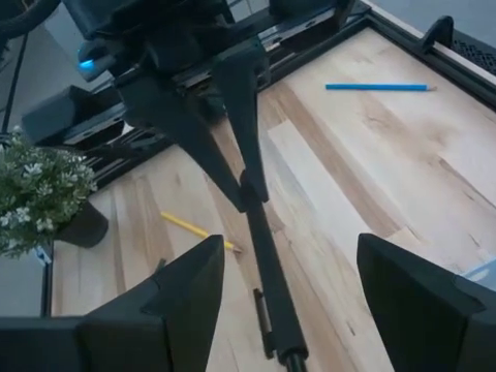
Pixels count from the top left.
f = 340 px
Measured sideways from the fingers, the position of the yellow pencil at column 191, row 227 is 11.5 cm to the left.
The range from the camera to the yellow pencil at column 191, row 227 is 52.4 cm.
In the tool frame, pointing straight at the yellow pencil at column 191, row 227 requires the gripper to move down.
